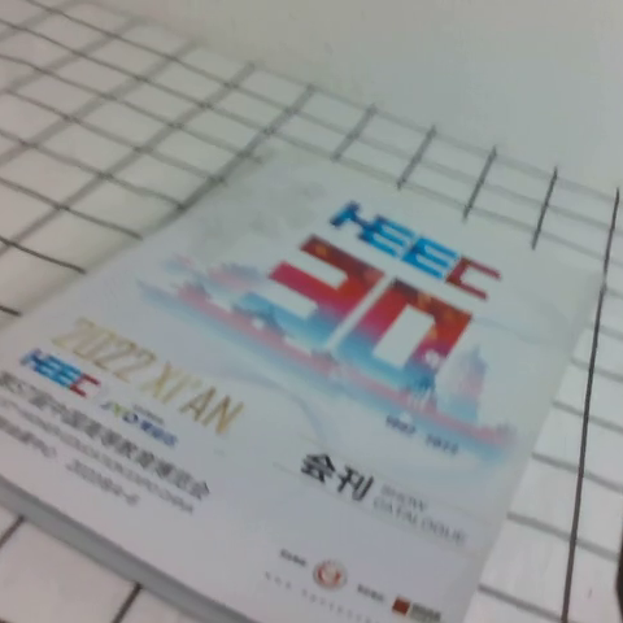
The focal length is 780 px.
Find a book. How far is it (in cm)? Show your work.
Location: (277, 414)
Edges: (53, 299), (513, 490)
Size in the image = sqrt((513 - 53)**2 + (490 - 299)**2) = 498 px
True size ~ 21.6 cm
Depth = focal length * true size / size in the image = 780 * 21.6 / 498 = 33.8 cm
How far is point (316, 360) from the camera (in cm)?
35.8
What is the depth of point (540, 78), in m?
0.565
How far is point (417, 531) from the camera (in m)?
0.297
